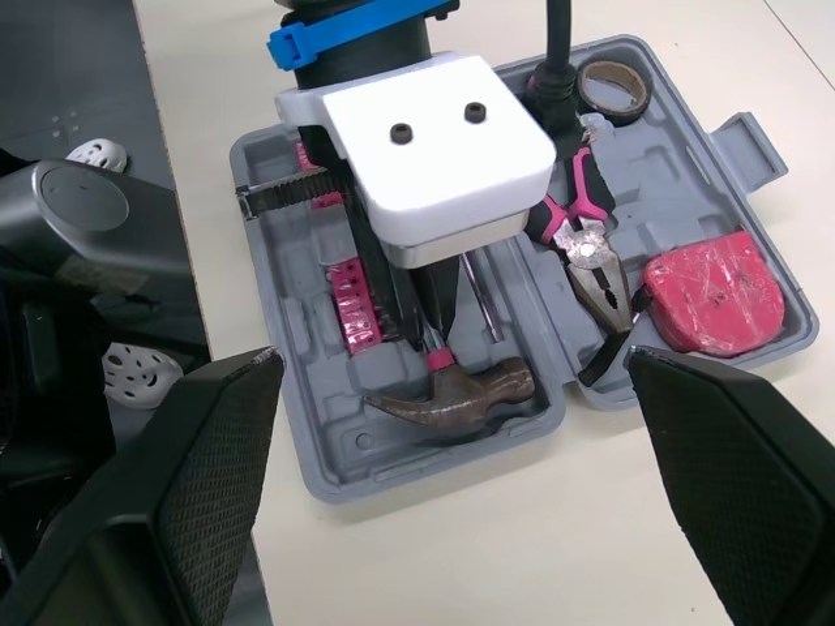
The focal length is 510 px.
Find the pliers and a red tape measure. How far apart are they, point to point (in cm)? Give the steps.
Pliers: at (582, 248), depth ≈ 25.2 cm
Red tape measure: at (716, 288), depth ≈ 23.8 cm
Difference across the image ≈ 6.2 cm
Depth difference = 25.2 − 23.8 = 1.4 cm
Distance = √(difference across the image² + depth difference²) = √(6.2² + 1.4²) = 6.4 cm
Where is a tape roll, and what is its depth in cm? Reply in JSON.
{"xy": [615, 89], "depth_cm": 29.1}
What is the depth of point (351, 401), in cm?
23.4
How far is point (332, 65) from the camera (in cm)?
14.9
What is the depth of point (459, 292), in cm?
24.6
